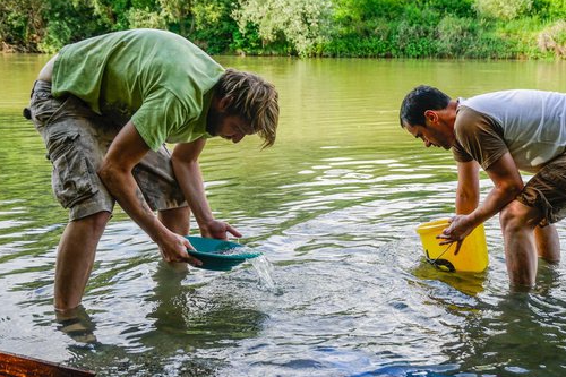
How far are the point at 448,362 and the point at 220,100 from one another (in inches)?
70.5

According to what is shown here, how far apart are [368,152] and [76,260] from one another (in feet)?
20.2

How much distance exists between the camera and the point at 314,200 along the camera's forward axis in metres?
6.97

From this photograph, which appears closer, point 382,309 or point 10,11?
point 382,309

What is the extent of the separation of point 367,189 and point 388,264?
2.38 m

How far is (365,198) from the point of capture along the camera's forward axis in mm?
7100

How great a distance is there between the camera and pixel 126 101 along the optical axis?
12.6 ft

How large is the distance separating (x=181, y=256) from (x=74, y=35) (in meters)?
42.5

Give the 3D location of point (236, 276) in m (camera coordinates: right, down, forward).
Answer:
(-0.33, 0.62, 4.96)

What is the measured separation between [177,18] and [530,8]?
68.3 ft

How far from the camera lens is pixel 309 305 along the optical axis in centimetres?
438

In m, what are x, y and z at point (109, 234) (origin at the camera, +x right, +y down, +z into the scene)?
(-1.42, 0.38, 5.83)

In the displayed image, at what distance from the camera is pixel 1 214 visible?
20.7 feet

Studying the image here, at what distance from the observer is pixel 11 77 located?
21.7 metres

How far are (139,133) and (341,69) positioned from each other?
24551mm

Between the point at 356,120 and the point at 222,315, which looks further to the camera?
the point at 356,120

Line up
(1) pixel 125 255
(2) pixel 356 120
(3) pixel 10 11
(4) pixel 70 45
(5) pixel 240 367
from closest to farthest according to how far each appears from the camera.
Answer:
(5) pixel 240 367
(4) pixel 70 45
(1) pixel 125 255
(2) pixel 356 120
(3) pixel 10 11

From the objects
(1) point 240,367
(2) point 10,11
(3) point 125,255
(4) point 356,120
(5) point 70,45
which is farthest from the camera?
(2) point 10,11

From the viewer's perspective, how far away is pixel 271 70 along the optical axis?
87.4ft

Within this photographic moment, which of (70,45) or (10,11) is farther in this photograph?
(10,11)

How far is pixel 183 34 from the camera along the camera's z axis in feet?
144

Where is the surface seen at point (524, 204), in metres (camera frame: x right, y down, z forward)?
(1.50, 0.10, 4.29)

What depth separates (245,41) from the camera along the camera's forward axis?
1631 inches
